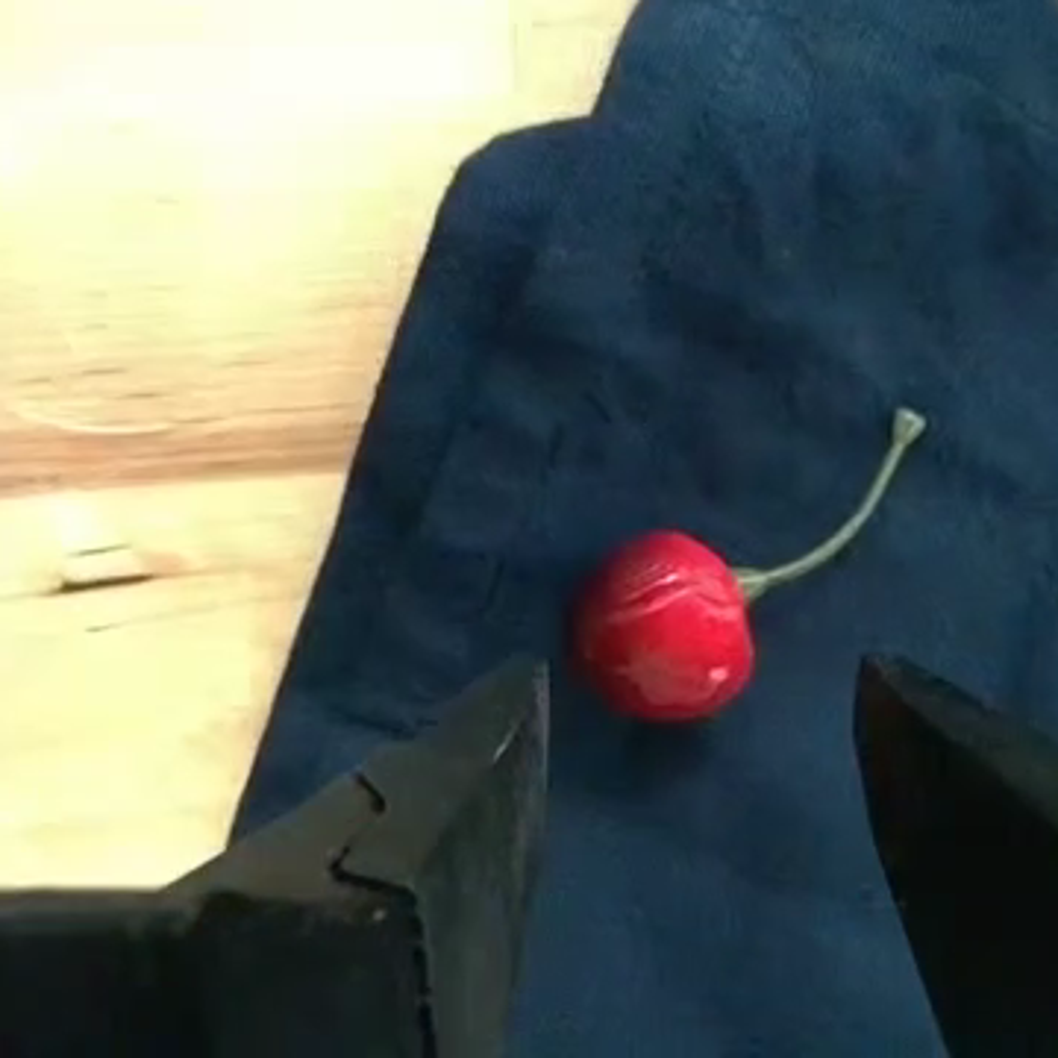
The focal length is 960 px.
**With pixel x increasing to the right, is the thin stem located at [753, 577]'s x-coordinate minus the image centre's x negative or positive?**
positive

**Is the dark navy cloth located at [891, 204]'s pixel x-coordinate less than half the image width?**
no

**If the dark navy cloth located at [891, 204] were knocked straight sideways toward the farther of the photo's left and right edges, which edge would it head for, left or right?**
left

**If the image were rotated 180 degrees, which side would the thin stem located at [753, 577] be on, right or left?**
left

